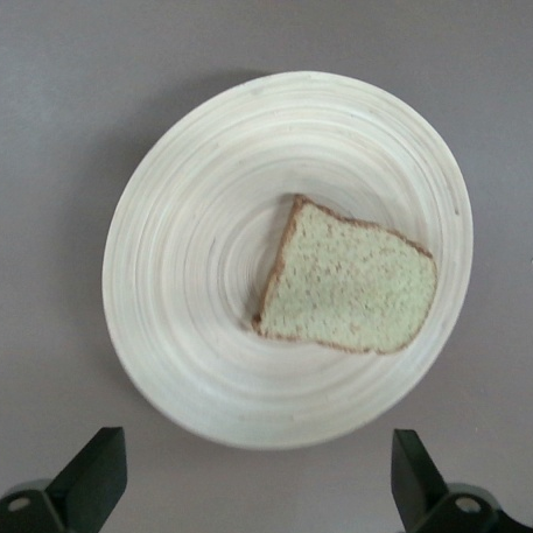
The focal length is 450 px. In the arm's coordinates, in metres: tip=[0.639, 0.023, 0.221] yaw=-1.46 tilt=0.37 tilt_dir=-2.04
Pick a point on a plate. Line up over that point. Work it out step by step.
Plate: at (201, 233)
Going straight down, the gripper lands at: (191, 293)
Gap right in the image ~ 0.011 m
Gap up in the image ~ 0.047 m
Image right, in the arm's axes = (cos(yaw), sin(yaw)) = (cos(-1.46), sin(-1.46)) = (0.111, -0.994)
Image up, in the arm's axes = (-sin(yaw), cos(yaw)) = (0.994, 0.111)
Move = gap right * image right + gap up * image up = 0.011 * (0.111, -0.994) + 0.047 * (0.994, 0.111) = (0.048, -0.006) m
Target = tip + move = (0.639, 0.023) + (0.048, -0.006) = (0.687, 0.017) m
Length of the move = sqrt(0.048**2 + (-0.006)**2) = 0.048 m
Lined up before moving (within 0.02 m)? 0.048 >= 0.02, so no
